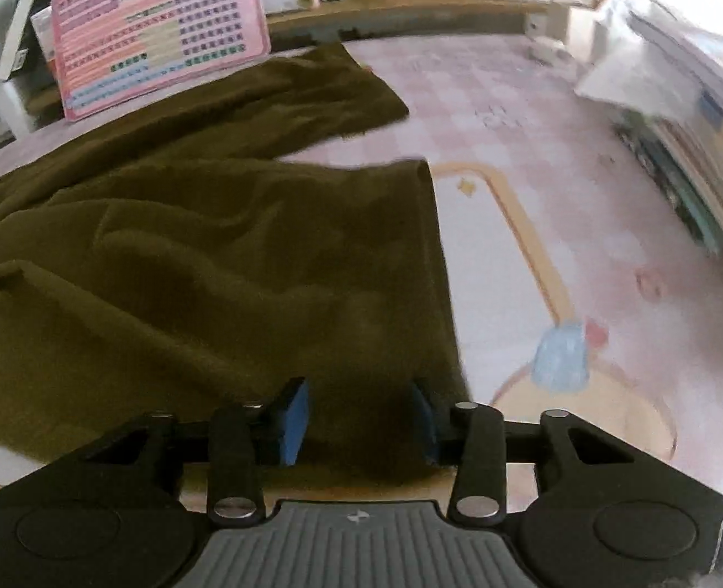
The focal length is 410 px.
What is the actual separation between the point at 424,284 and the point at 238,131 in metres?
0.221

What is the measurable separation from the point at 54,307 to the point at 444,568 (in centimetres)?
27.0

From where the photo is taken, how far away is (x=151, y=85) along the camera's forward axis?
1.461 ft

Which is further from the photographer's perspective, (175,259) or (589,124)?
(589,124)

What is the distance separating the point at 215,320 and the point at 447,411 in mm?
150

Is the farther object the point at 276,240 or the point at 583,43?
the point at 583,43

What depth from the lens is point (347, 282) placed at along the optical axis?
0.222 meters

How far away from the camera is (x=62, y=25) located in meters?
0.374

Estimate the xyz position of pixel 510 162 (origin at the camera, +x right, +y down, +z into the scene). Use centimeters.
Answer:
(11.2, -9.9, 28.8)

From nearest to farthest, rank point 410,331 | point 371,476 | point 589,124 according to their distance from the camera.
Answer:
1. point 371,476
2. point 410,331
3. point 589,124

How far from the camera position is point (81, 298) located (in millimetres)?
214

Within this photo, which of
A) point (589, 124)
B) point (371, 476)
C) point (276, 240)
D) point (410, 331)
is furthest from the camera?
point (589, 124)

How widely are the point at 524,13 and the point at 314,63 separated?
329 mm

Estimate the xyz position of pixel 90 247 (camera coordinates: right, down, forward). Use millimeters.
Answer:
(-192, -33, 246)

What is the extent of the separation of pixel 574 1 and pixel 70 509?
70.4cm

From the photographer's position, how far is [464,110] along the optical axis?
336 millimetres

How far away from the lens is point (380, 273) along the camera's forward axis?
224mm

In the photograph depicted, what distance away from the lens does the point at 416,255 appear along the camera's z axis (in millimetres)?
228

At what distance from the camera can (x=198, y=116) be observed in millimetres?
334

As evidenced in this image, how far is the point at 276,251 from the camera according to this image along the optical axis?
23.8 cm

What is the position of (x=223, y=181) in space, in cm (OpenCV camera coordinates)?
(-9.8, -8.0, 27.5)

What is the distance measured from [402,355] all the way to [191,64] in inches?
18.66
